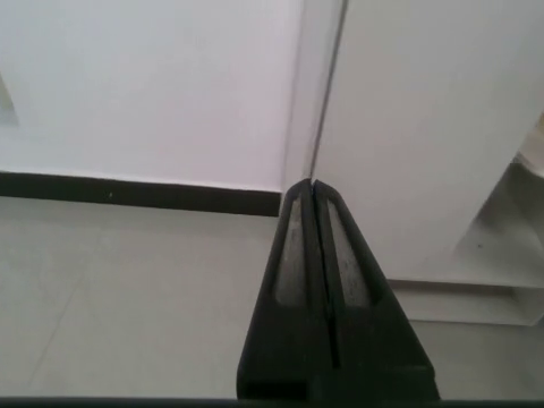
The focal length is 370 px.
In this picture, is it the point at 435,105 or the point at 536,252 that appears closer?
the point at 435,105

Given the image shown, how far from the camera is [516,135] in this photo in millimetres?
364

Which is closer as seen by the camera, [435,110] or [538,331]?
[435,110]

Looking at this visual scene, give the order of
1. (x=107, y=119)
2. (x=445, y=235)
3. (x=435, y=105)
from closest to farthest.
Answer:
(x=435, y=105), (x=445, y=235), (x=107, y=119)

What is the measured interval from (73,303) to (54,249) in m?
0.12

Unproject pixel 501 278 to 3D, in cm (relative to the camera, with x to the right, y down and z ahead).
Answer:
(34.6, 11.2, 54.0)

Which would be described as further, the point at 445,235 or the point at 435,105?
the point at 445,235

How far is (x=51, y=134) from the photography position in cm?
63.3

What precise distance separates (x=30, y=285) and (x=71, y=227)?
123 mm

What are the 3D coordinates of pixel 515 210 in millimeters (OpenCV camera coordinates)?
(427, 11, 630)

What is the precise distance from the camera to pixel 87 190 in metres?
0.70

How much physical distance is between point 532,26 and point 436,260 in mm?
299

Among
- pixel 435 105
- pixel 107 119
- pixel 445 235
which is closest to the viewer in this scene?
pixel 435 105

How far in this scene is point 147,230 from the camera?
0.69 m

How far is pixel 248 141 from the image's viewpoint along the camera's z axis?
2.097 feet

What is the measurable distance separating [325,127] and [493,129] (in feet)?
0.55

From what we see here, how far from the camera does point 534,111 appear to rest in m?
0.34

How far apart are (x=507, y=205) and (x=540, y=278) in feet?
0.47

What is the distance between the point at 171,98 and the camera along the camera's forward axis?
1.937ft

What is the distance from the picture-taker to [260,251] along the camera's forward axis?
674 mm

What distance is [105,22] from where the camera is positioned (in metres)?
0.52

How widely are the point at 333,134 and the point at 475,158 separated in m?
0.16

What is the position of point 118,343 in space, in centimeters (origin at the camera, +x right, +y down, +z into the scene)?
(-22.4, 20.4, 53.9)
